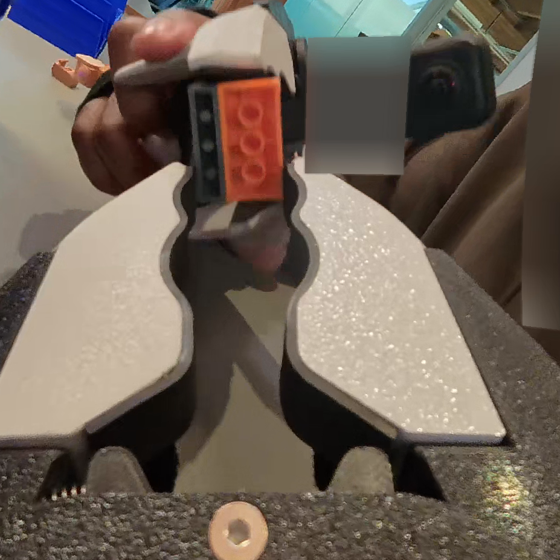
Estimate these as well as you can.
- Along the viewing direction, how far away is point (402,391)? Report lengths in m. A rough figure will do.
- From the viewpoint of this photo, point (402,391) is 0.07 m away.
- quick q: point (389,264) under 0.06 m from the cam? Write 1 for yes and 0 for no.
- 0
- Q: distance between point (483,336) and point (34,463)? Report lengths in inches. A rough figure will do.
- Between point (483,336) and point (34,463), the distance is 3 in.
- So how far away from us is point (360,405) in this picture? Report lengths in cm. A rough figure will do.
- The range from the camera to point (360,405) is 7 cm.
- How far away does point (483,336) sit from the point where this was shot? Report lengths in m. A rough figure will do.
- Looking through the camera, point (483,336) is about 0.08 m away.
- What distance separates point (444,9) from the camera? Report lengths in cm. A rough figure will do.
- The distance between the lens and point (444,9) is 286 cm.
